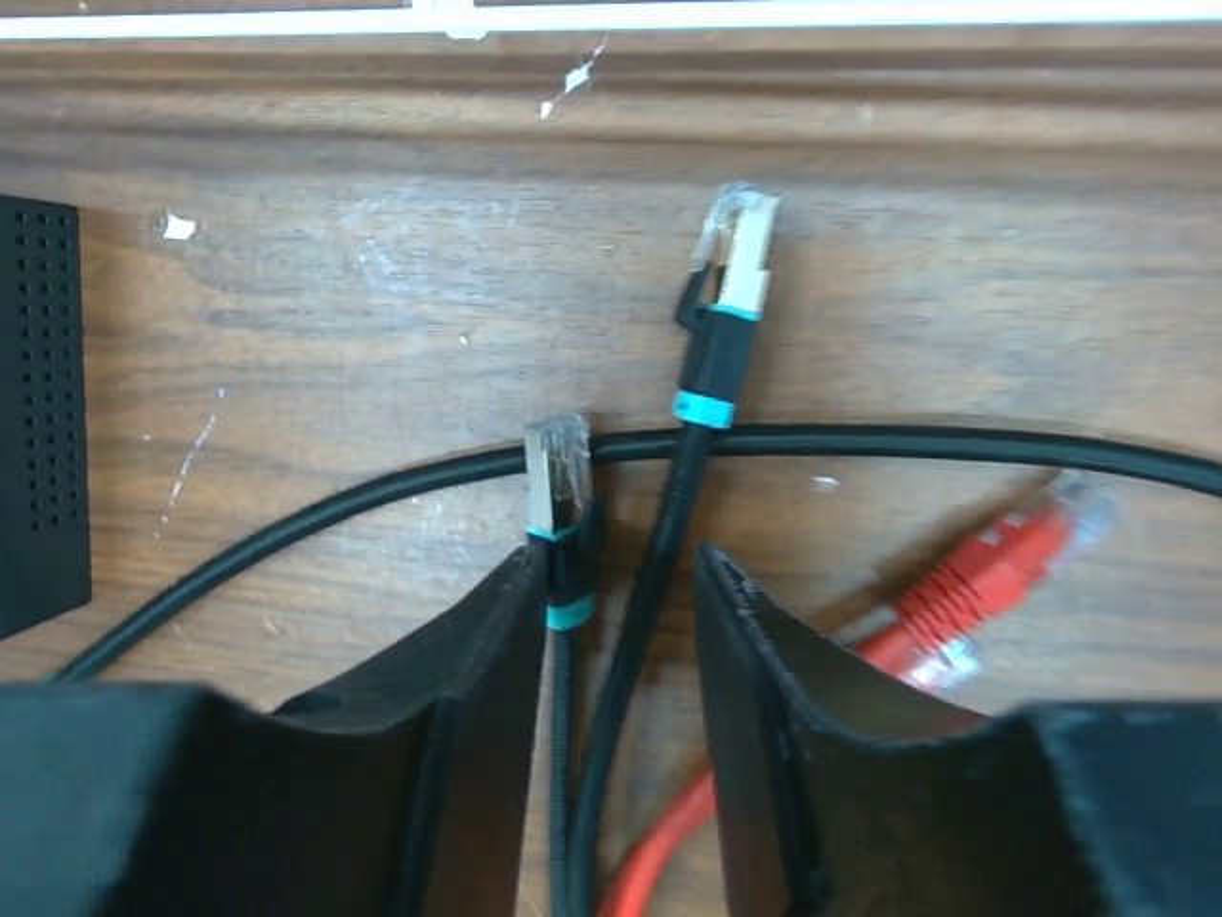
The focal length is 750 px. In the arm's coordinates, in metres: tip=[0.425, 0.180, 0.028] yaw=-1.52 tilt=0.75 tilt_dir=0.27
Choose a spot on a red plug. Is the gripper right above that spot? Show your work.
Red plug: pixel (1007, 558)
Going straight down, the gripper lands at: (631, 545)
Error right in the image ≈ 0.071 m
Error up in the image ≈ 0.004 m
Image right, in the arm's axes = (cos(yaw), sin(yaw)) = (cos(-1.52), sin(-1.52)) = (0.051, -0.999)
Image up, in the arm's axes = (-sin(yaw), cos(yaw)) = (0.999, 0.051)
Move = error right × image right + error up × image up = 0.071 × (0.051, -0.999) + 0.004 × (0.999, 0.051) = (0.008, -0.071) m
Goal = tip + move = (0.425, 0.180) + (0.008, -0.071) = (0.433, 0.109) m
Length of the move = √(0.008² + (-0.071)²) = 0.071 m
Lined up (within 0.02 m)? 0.071 ≥ 0.02, so no
